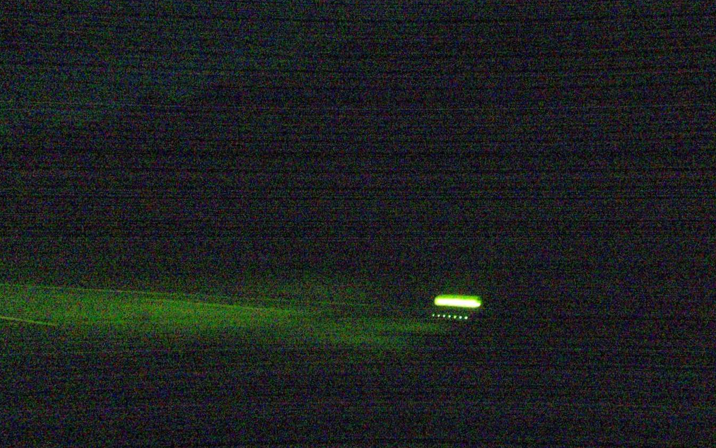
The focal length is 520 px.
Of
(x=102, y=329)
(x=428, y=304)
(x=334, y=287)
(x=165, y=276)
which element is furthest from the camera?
(x=165, y=276)

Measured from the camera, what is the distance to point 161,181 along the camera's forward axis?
3384cm

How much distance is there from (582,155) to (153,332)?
54.4 feet

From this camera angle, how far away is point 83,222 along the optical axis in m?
37.8

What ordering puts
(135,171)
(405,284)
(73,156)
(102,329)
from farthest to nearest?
(73,156)
(135,171)
(405,284)
(102,329)

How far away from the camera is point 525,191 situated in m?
19.0

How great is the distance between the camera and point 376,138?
25900 millimetres

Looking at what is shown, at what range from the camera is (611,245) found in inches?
637

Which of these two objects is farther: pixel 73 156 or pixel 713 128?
pixel 73 156

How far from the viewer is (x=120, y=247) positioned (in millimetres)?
29014

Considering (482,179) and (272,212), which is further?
(272,212)

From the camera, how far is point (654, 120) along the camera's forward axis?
17.3 metres

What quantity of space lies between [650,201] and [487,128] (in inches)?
255

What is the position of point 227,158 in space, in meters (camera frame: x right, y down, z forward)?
(-7.49, -3.64, 31.39)

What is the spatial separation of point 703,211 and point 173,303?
16.3 m

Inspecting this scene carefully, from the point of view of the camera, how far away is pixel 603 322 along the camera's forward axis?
20.4 ft

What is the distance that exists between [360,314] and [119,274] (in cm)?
1567

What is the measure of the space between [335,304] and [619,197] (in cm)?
1156

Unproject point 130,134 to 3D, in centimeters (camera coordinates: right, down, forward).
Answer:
(-1599, -606, 3909)

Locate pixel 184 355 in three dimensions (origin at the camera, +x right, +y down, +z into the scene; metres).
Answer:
(-2.41, 1.78, 7.53)

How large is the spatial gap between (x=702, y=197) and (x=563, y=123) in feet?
17.0

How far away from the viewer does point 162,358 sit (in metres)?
7.47

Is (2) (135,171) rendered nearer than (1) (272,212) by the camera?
No
